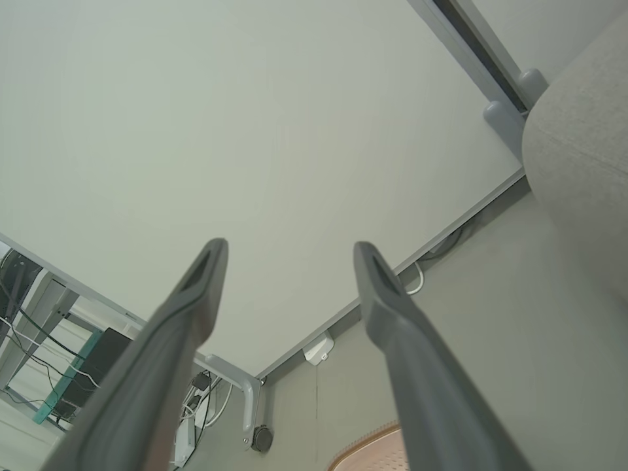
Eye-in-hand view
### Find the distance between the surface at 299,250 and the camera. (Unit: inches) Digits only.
30.4

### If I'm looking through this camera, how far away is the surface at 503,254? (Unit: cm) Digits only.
69.7

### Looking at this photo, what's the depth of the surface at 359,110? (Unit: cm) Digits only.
62.0

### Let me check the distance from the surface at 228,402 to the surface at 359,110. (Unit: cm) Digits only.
113.3

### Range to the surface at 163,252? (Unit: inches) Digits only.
29.9

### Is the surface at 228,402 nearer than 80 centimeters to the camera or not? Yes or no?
no

